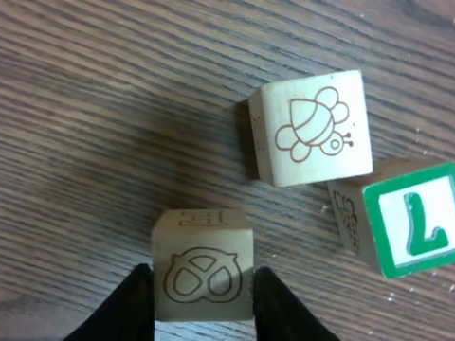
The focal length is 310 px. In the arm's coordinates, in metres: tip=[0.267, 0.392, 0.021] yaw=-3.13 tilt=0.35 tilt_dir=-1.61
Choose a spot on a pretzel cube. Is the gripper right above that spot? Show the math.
Pretzel cube: at (202, 273)
Going straight down, the gripper lands at: (210, 281)
Error right in the picture ≈ -0.003 m
Error up in the picture ≈ 0.006 m
Picture right, in the arm's axes = (cos(yaw), sin(yaw)) = (cos(-3.13), sin(-3.13)) = (-1.000, -0.012)
Picture up, in the arm's axes = (-sin(yaw), cos(yaw)) = (0.012, -1.000)
Move = error right · picture right + error up · picture up = -0.003 · (-1.000, -0.012) + 0.006 · (0.012, -1.000) = (0.003, -0.006) m
Goal = tip + move = (0.267, 0.392) + (0.003, -0.006) = (0.270, 0.386) m
Length of the move = √(0.003² + (-0.006)²) = 0.007 m
Lined up (within 0.02 m)? 0.007 < 0.02, so yes
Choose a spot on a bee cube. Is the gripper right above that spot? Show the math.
Bee cube: at (311, 128)
Going straight down, the gripper lands at: (210, 281)
Error right in the picture ≈ 0.028 m
Error up in the picture ≈ 0.047 m
Picture right, in the arm's axes = (cos(yaw), sin(yaw)) = (cos(-3.13), sin(-3.13)) = (-1.000, -0.012)
Picture up, in the arm's axes = (-sin(yaw), cos(yaw)) = (0.012, -1.000)
Move = error right · picture right + error up · picture up = 0.028 · (-1.000, -0.012) + 0.047 · (0.012, -1.000) = (-0.027, -0.047) m
Goal = tip + move = (0.267, 0.392) + (-0.027, -0.047) = (0.240, 0.345) m
Length of the move = √((-0.027)² + (-0.047)²) = 0.054 m
Lined up (within 0.02 m)? 0.054 ≥ 0.02, so no
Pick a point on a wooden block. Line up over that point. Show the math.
Wooden block: at (342, 163)
Going straight down, the gripper lands at: (210, 281)
Error right in the picture ≈ 0.037 m
Error up in the picture ≈ 0.037 m
Picture right, in the arm's axes = (cos(yaw), sin(yaw)) = (cos(-3.13), sin(-3.13)) = (-1.000, -0.012)
Picture up, in the arm's axes = (-sin(yaw), cos(yaw)) = (0.012, -1.000)
Move = error right · picture right + error up · picture up = 0.037 · (-1.000, -0.012) + 0.037 · (0.012, -1.000) = (-0.037, -0.037) m
Goal = tip + move = (0.267, 0.392) + (-0.037, -0.037) = (0.230, 0.355) m
Length of the move = √((-0.037)² + (-0.037)²) = 0.052 m
Lined up before the move (within 0.02 m)? 0.052 ≥ 0.02, so no
